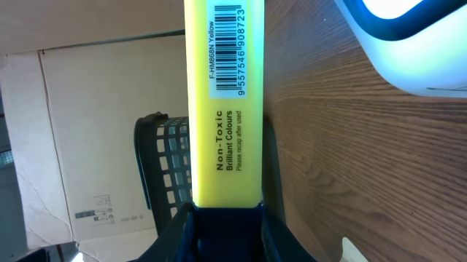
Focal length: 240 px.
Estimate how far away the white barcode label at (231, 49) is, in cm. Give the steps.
True span ≈ 1.2 cm
Edge pixels: (208, 49), (246, 49)
Span in pixels = 246 - 208 = 38 px
Depth = focal length × true span / span in pixels = 240 × 1.2 / 38 = 7.6 cm
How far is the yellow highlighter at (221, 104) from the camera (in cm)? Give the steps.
True span ≈ 2.4 cm
Edge pixels: (189, 104), (262, 104)
Span in pixels = 262 - 189 = 73 px
Depth = focal length × true span / span in pixels = 240 × 2.4 / 73 = 7.9 cm
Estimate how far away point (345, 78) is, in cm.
21.6
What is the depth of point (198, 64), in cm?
7.5
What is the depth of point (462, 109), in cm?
11.8
